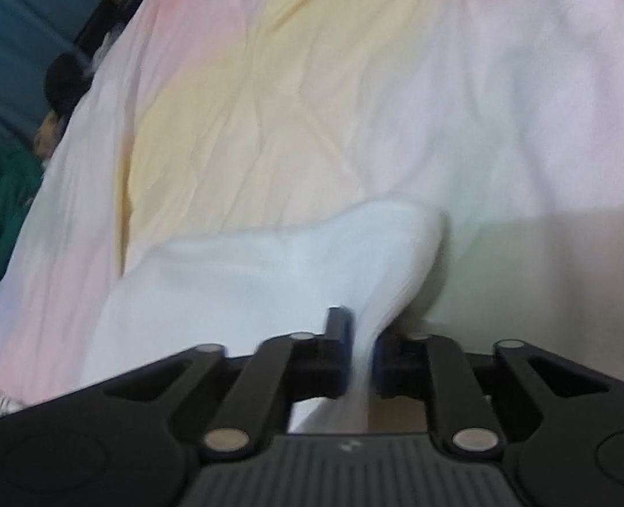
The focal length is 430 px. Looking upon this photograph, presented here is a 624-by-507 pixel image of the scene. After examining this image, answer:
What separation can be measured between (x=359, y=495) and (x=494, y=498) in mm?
18

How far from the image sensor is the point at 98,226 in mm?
384

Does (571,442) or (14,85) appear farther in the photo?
(14,85)

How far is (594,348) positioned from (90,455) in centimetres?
14.8

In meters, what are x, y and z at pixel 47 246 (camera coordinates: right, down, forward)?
(-0.321, -0.002, 0.446)

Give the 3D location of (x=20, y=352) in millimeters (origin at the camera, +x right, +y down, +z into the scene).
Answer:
(-323, 114, 382)

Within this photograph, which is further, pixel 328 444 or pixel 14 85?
pixel 14 85

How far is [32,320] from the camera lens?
1.299 feet

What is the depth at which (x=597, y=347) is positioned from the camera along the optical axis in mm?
122

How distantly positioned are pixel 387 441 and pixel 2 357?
0.516 metres

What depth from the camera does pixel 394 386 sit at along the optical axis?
0.096 m

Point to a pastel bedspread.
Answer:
(545, 102)

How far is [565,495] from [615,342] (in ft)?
0.336

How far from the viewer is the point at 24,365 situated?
36.8cm

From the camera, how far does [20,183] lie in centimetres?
101.4

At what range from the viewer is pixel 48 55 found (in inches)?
45.83

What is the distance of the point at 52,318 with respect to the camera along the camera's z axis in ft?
1.225
